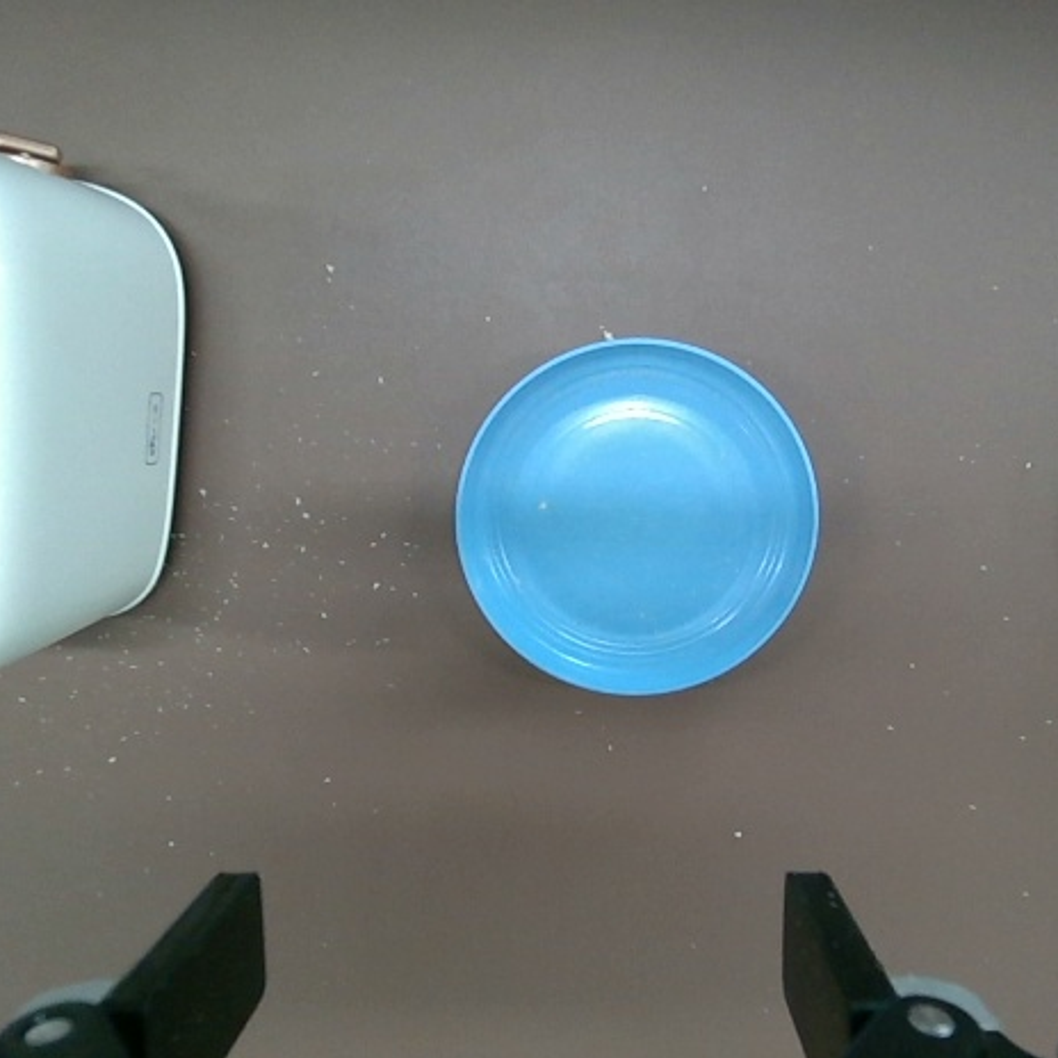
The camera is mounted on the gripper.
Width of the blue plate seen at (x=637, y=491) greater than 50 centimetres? No
